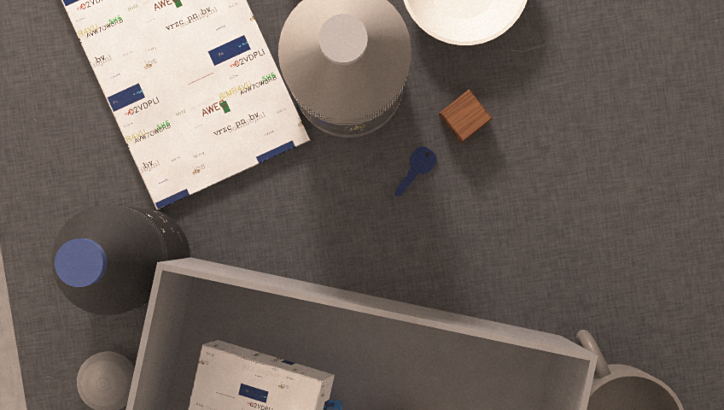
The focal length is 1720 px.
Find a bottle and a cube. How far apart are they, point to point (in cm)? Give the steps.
Bottle: at (346, 63), depth ~ 106.3 cm
Cube: at (464, 116), depth ~ 133.6 cm
Gap across the image ~ 9.2 cm
Depth gap = 133.6 - 106.3 = 27.3 cm
Distance = sqrt(gap across the image**2 + depth gap**2) = sqrt(9.2**2 + 27.3**2) = 28.8 cm
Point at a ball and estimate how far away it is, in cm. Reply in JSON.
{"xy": [105, 381], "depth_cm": 131.6}
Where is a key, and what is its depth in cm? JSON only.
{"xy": [417, 167], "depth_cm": 136.1}
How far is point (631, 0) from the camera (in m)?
1.37
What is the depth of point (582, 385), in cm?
115.3
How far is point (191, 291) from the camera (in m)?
1.36
